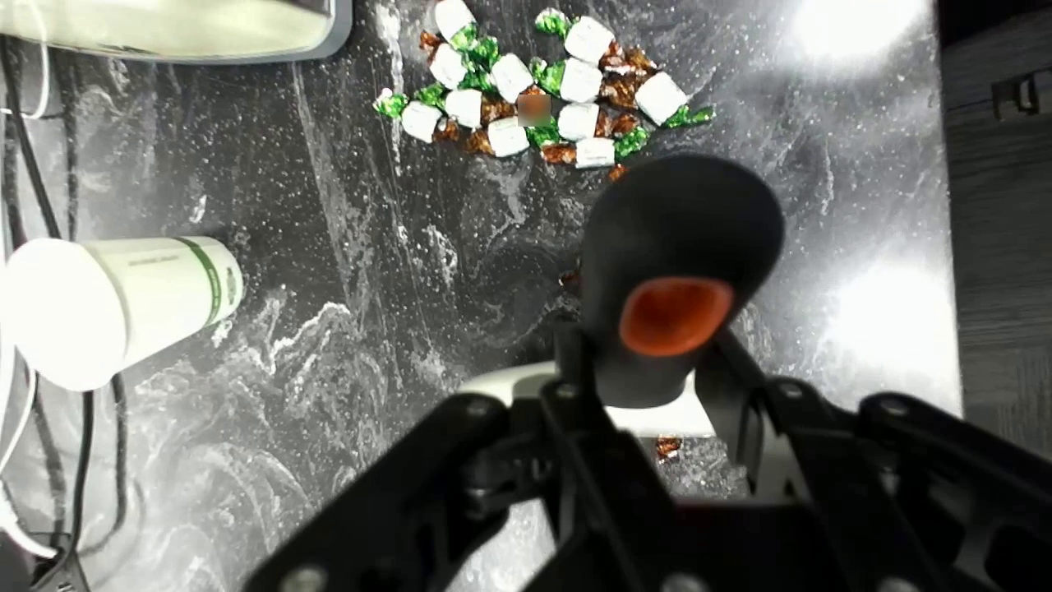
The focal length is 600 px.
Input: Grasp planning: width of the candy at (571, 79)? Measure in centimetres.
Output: Approximately 2.1cm
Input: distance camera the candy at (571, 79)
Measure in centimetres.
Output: Approximately 33.4cm
